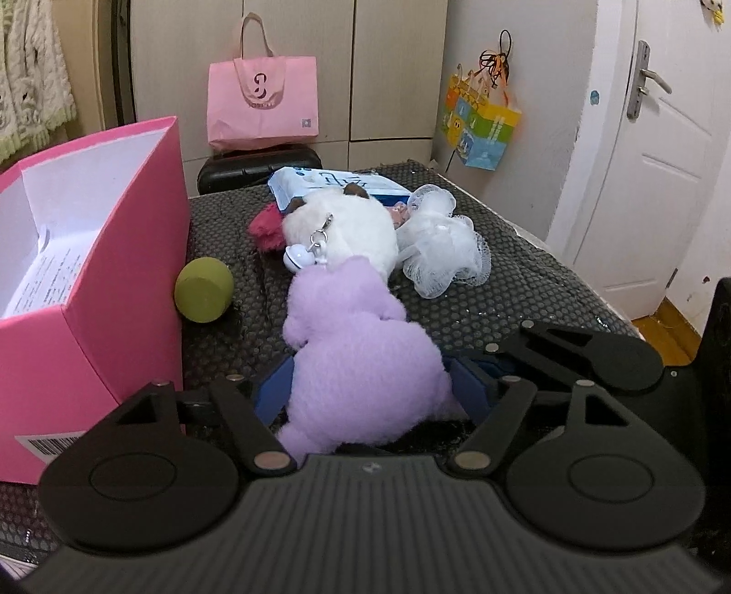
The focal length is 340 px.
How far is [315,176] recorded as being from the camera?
0.288 meters

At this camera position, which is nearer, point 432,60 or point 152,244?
point 152,244

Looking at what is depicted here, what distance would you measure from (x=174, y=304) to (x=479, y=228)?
0.928 ft

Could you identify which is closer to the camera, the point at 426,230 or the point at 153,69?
the point at 426,230

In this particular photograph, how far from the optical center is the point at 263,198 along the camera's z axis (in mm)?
364

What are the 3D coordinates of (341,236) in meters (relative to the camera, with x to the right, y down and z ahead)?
(-0.017, -0.027, 0.203)

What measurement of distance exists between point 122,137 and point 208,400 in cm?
30.3

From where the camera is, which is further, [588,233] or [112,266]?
[588,233]

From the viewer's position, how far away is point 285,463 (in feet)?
0.194

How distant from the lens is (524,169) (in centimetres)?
80.9

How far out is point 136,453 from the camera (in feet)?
0.174

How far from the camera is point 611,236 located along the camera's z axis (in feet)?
2.709

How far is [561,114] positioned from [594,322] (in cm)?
65.0

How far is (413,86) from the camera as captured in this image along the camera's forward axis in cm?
106.1

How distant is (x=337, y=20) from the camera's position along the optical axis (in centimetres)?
82.7

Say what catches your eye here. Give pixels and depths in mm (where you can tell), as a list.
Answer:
- door (654,160)
- green foam cylinder (203,290): 191 mm
- keyring (347,229)
- pink bag (263,101): 812 mm
- white mesh bath pouf (443,247)
- open pink box (114,256): 100 mm

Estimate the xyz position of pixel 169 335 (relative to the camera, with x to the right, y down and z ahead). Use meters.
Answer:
(-0.111, 0.030, 0.164)

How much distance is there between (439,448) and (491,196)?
950 mm
